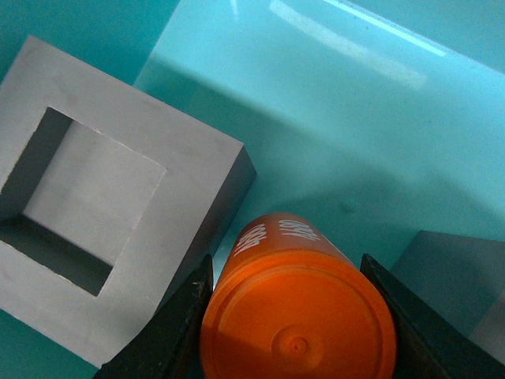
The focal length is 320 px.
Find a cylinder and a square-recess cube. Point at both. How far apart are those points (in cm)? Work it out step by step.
Cylinder: pixel (293, 312), depth ≈ 7.0 cm
Square-recess cube: pixel (123, 189), depth ≈ 12.0 cm
Difference across the image ≈ 6.5 cm
Depth difference = 12.0 - 7.0 = 5.0 cm
Straight-line distance = √(difference across the image² + depth difference²) = √(6.5² + 5.0²) = 8.2 cm
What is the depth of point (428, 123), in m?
0.178
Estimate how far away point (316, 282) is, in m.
0.070
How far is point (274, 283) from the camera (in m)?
0.070
